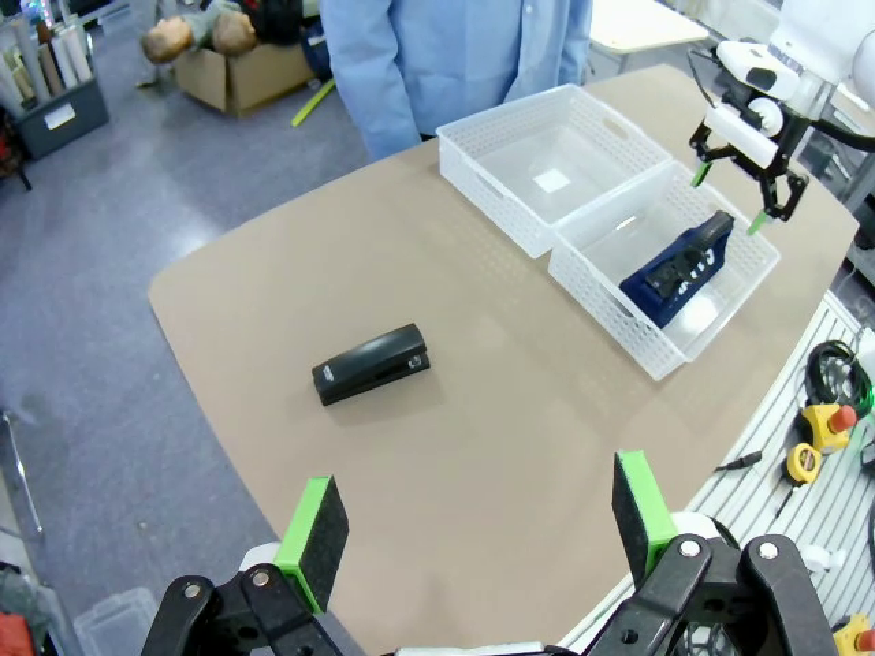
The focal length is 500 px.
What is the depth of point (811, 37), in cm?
30.2
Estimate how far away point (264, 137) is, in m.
2.070
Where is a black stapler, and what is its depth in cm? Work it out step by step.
Position in the image: (393, 356)
Endpoints: (314, 384), (423, 344)
Span in pixels = sqrt((423 - 314)^2 + (384 - 344)^2) = 116 px
Physical span: about 11.4 cm
Depth = focal length * physical span / span in pixels = 500 * 11.4 / 116 = 49.1 cm
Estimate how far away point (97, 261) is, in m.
1.652
